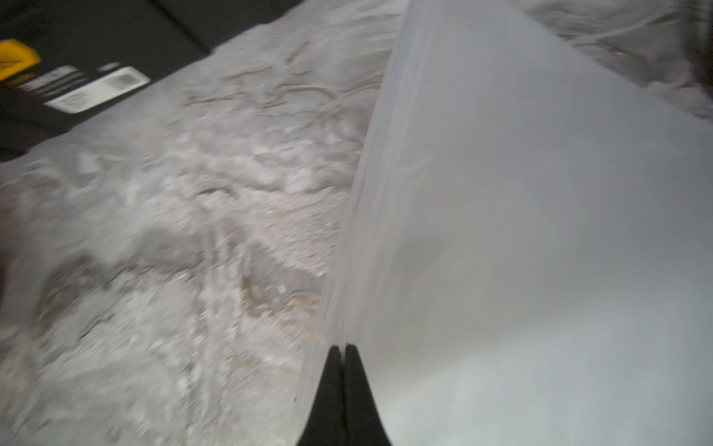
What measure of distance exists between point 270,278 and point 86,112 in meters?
0.242

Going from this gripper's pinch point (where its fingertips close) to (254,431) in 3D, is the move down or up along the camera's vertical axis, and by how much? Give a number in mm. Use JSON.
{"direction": "down", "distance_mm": 92}

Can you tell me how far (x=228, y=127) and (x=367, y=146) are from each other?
11.9 cm

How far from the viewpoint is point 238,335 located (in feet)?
0.617

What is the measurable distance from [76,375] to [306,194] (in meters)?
0.265

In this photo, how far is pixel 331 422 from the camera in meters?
0.062

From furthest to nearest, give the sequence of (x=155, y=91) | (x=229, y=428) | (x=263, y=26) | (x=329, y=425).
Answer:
(x=155, y=91), (x=263, y=26), (x=229, y=428), (x=329, y=425)

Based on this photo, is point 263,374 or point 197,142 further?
point 197,142

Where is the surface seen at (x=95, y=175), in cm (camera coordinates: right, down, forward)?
(-24.4, -3.8, 24.3)

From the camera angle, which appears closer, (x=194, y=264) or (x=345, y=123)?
(x=345, y=123)

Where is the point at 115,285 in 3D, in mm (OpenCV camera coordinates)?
(-206, 56, 223)

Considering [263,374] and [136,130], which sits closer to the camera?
[263,374]

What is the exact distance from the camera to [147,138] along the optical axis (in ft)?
0.754

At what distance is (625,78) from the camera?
0.137m

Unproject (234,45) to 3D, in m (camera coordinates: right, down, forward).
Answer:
(-0.095, -0.138, 0.214)

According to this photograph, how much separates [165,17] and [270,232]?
0.157 m

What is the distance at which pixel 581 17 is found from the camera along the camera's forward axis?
5.77 inches

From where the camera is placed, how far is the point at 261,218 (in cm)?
19.2

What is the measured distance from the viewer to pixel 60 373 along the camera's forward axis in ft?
0.757

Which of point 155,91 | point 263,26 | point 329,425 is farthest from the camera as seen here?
point 155,91

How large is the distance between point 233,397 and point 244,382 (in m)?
0.014

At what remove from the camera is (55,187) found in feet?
0.839

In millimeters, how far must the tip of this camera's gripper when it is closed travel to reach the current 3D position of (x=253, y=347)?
119

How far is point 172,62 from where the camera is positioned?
0.213 meters

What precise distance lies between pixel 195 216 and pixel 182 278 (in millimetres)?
49

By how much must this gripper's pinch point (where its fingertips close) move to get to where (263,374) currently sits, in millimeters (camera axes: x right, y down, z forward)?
(-60, 54, 85)

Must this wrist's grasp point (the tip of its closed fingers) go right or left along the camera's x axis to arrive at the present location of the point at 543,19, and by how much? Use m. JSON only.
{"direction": "right", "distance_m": 0.120}
